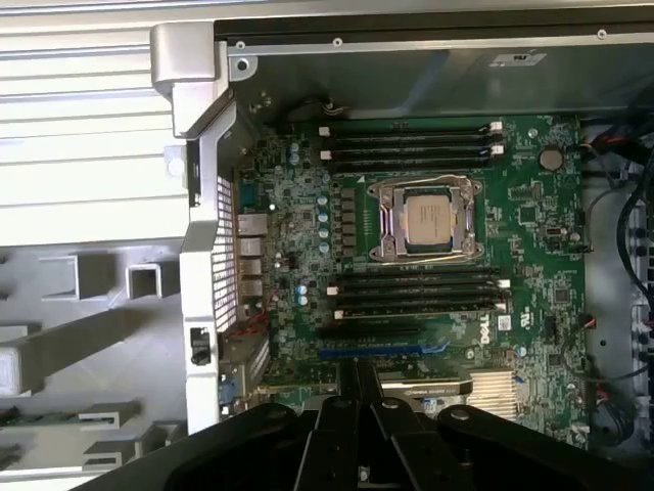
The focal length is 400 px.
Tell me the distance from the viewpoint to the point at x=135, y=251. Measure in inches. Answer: That's 14.8 inches.
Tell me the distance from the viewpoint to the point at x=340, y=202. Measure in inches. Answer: That's 14.0 inches.
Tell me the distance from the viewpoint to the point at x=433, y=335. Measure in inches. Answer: That's 14.2 inches.
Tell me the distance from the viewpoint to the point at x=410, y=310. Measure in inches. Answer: That's 13.8 inches.
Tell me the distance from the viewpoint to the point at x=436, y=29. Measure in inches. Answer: That's 8.1 inches.
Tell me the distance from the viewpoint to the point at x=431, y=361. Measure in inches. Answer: That's 12.8 inches.
